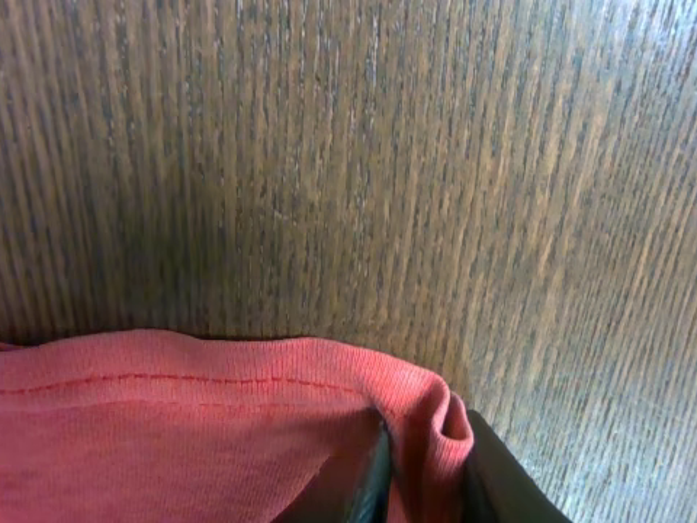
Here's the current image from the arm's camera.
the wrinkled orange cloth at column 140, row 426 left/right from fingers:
Left: 0.05 metres
